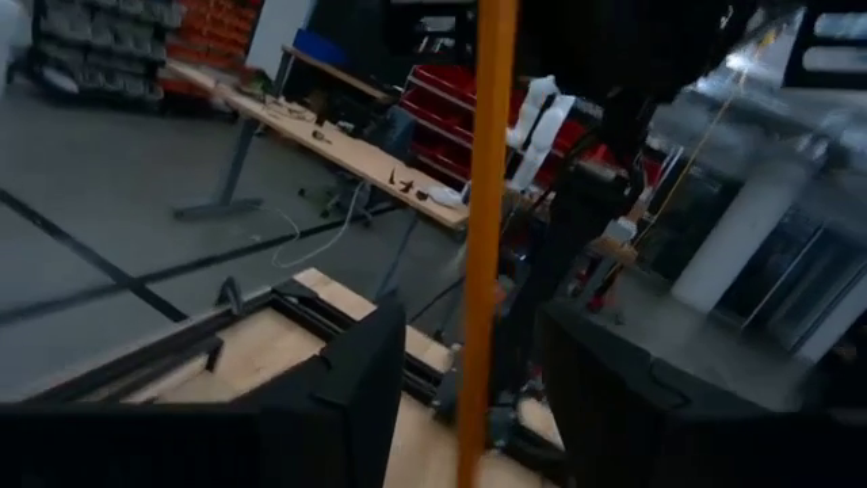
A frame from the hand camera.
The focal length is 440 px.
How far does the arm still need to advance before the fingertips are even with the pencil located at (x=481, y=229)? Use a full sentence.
Along the gripper's pointing direction, the pencil located at (x=481, y=229) lies ahead of the fingertips by 0.014 metres.

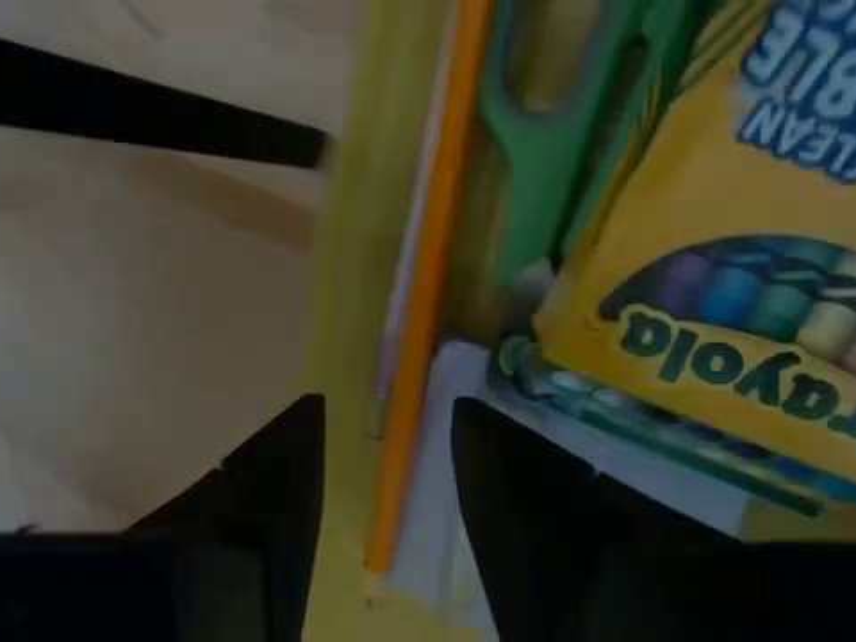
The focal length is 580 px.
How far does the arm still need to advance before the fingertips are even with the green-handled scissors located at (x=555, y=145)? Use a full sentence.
Along the gripper's pointing direction, the green-handled scissors located at (x=555, y=145) lies ahead of the fingertips by 0.039 metres.

